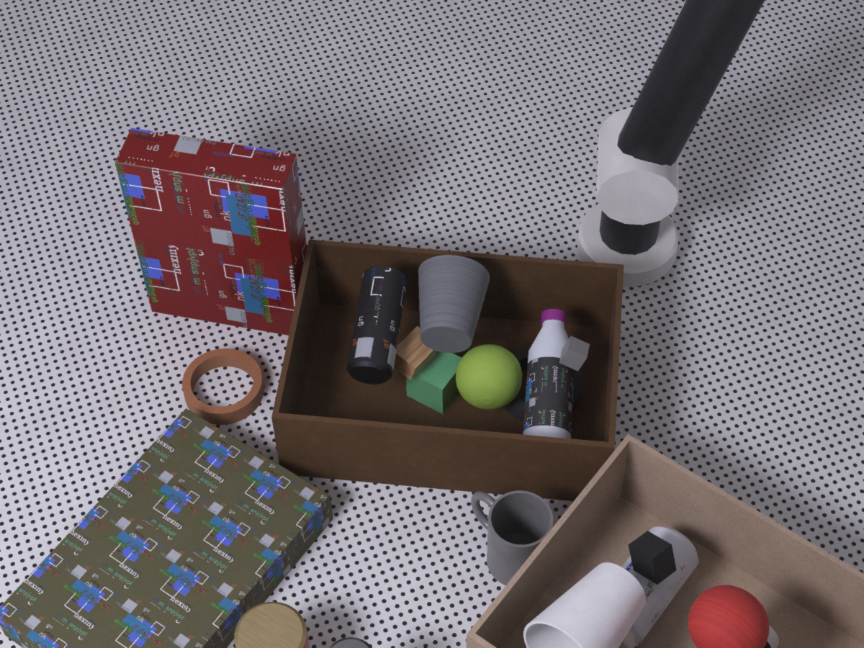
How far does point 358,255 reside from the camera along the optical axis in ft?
6.227

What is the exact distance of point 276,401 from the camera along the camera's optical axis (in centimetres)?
175.2

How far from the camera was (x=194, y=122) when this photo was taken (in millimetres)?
2183

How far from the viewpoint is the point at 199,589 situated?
1.685m

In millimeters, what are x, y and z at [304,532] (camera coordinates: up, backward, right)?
(-231, -1739, -142)

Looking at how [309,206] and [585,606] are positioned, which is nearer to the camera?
[585,606]

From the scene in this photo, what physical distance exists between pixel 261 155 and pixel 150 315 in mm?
322

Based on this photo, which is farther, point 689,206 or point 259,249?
point 689,206

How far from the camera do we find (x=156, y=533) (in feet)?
5.664

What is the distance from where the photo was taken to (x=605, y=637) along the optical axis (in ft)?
5.105

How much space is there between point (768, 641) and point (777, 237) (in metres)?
0.607

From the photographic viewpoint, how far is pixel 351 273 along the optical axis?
75.93 inches

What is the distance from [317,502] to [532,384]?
0.936ft

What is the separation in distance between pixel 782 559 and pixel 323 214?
765 mm

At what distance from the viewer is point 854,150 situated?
213.8 centimetres

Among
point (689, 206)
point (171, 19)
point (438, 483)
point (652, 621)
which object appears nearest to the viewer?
point (652, 621)

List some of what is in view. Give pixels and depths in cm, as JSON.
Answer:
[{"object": "block", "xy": [574, 353], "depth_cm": 179.6}]

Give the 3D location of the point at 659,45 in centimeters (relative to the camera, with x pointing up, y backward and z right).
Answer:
(40.4, -226.9, 32.9)
